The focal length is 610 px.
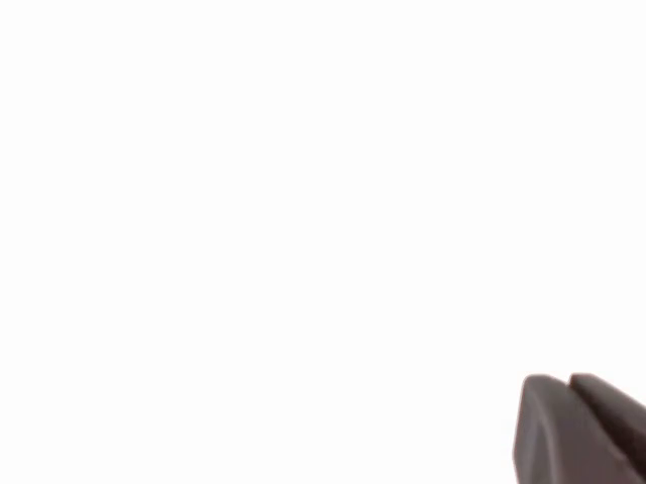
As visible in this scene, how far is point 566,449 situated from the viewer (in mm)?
89

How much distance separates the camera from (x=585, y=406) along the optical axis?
0.10 metres

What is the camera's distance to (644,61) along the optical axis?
1.264 feet

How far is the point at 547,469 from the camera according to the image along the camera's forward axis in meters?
0.10

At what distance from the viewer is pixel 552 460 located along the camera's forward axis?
0.09 m

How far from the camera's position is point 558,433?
9.4 centimetres

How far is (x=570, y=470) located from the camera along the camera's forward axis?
0.08 m
